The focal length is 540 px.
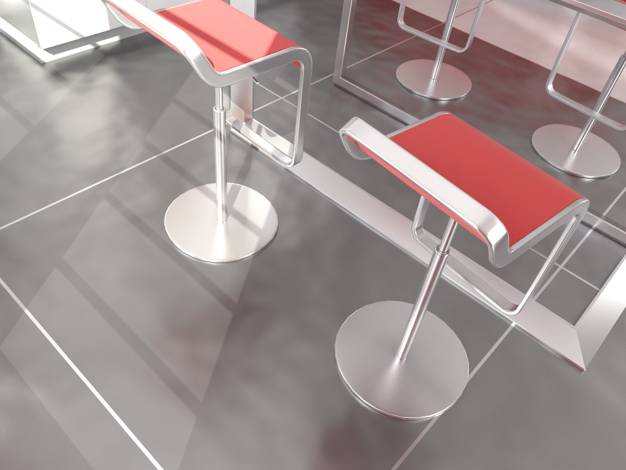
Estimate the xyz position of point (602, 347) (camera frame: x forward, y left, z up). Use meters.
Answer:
(1.80, -0.96, -0.37)

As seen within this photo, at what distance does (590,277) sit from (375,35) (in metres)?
1.98

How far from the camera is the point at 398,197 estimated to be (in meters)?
2.24

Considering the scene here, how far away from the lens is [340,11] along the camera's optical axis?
350cm

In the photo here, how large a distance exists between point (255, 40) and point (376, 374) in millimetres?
1026

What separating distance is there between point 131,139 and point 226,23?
97 cm

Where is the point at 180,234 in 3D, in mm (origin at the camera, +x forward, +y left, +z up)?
(1957, 478, 3)

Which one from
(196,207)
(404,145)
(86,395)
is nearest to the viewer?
(404,145)

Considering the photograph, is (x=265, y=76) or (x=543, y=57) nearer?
(x=265, y=76)

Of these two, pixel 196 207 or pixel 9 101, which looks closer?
pixel 196 207

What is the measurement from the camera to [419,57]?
316 cm

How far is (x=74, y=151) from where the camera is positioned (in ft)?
7.36

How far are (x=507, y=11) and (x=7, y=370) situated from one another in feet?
12.2

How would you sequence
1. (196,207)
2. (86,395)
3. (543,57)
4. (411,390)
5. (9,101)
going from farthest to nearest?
(543,57) → (9,101) → (196,207) → (411,390) → (86,395)

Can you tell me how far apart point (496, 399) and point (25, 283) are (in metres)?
1.52

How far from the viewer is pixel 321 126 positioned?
255cm

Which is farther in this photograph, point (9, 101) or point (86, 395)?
point (9, 101)

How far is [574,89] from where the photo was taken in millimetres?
3072

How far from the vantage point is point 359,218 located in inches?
83.6

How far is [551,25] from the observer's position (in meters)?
3.69

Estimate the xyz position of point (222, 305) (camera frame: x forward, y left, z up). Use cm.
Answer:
(177, 29, -23)

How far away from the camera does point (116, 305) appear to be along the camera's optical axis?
1727 mm

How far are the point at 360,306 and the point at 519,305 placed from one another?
0.55 meters
